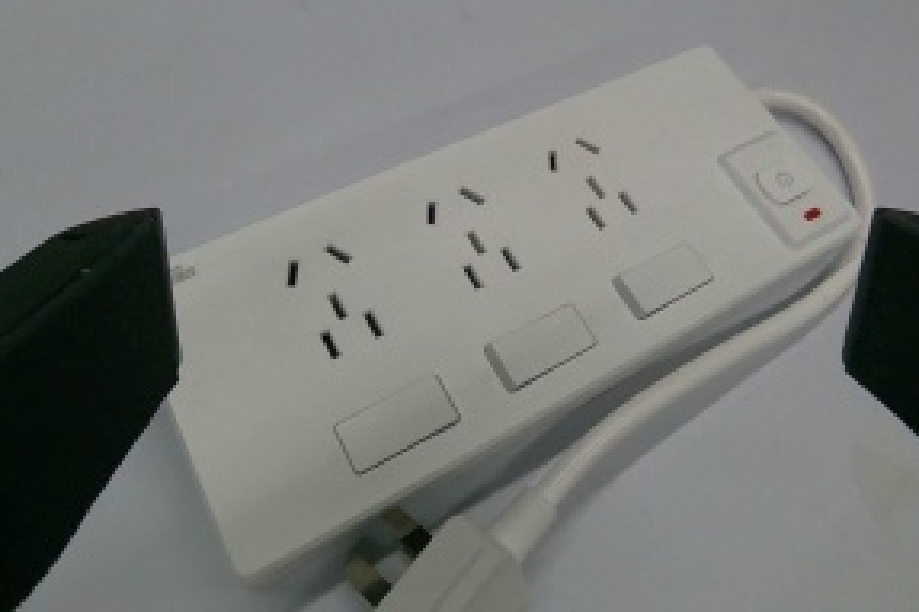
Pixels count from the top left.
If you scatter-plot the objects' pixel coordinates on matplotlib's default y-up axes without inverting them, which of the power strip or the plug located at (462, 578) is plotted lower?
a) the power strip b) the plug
a
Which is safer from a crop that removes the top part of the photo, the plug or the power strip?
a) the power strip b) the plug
b
